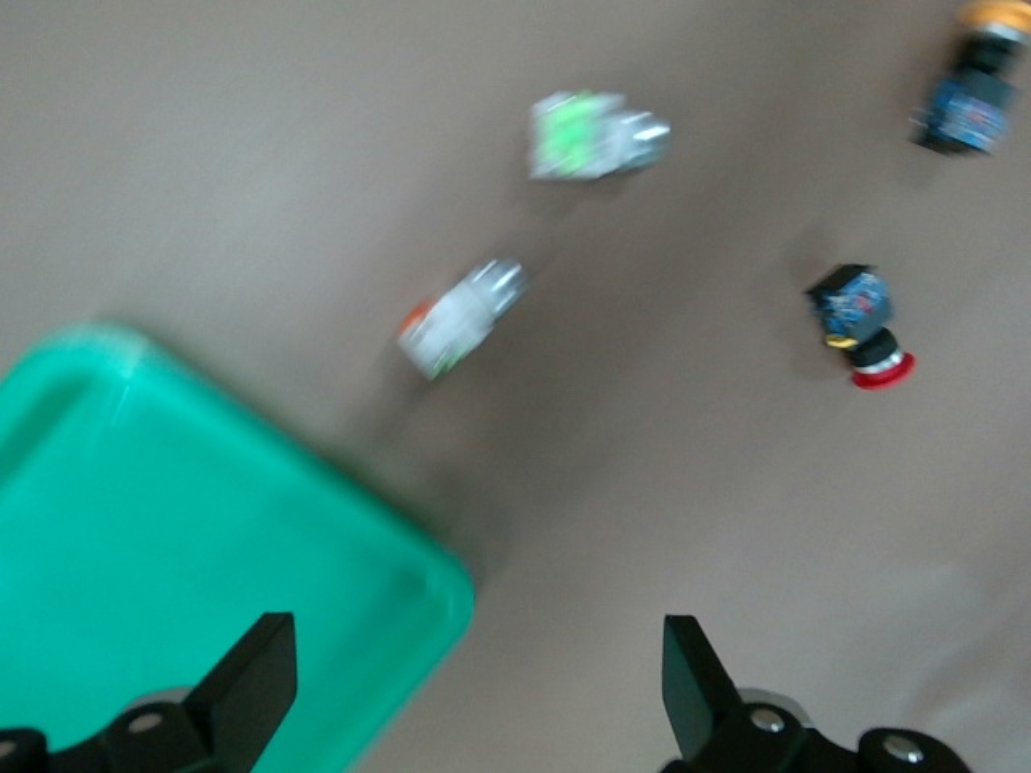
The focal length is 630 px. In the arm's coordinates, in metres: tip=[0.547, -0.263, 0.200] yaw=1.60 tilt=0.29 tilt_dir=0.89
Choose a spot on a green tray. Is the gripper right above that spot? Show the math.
Green tray: at (163, 519)
Going straight down, the gripper lands at: (421, 407)
Offset right in the image ~ -0.140 m
Offset up in the image ~ -0.047 m
Image right, in the arm's axes = (cos(yaw), sin(yaw)) = (cos(1.60), sin(1.60)) = (-0.029, 1.000)
Image up, in the arm's axes = (-sin(yaw), cos(yaw)) = (-1.000, -0.029)
Move = offset right * image right + offset up * image up = -0.140 * (-0.029, 1.000) + (-0.047) * (-1.000, -0.029) = (0.051, -0.139) m
Target = tip + move = (0.547, -0.263) + (0.051, -0.139) = (0.598, -0.402) m
Distance to move = sqrt(0.051**2 + (-0.139)**2) = 0.148 m
Lined up (within 0.02 m)? 0.148 >= 0.02, so no
